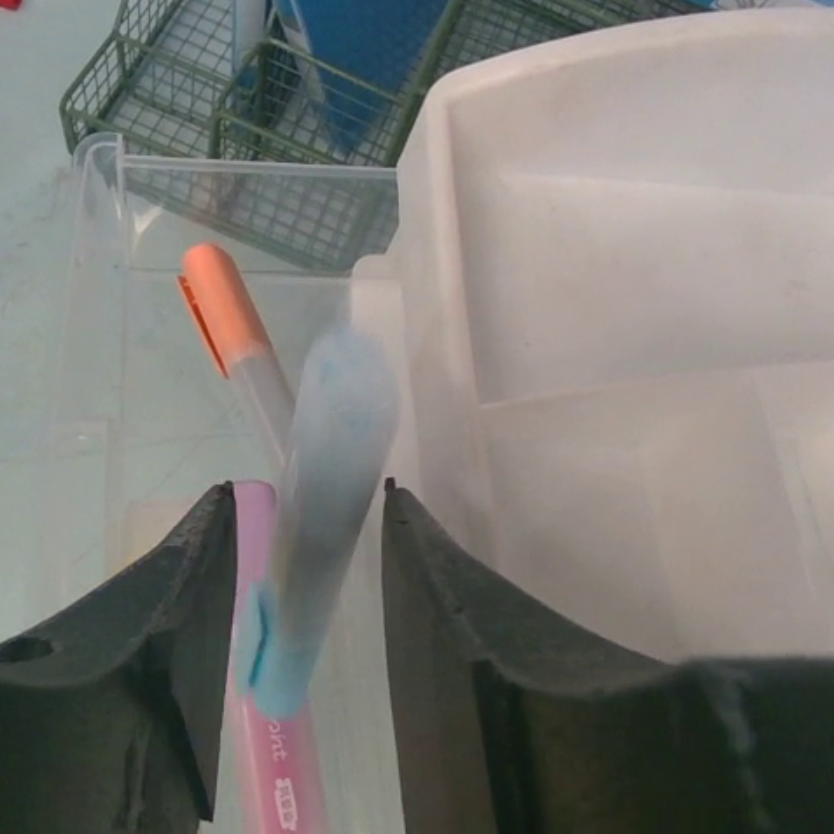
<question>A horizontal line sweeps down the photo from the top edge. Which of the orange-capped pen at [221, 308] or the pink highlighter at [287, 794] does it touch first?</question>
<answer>The orange-capped pen.</answer>
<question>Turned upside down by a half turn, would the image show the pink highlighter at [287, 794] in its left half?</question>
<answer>No.</answer>
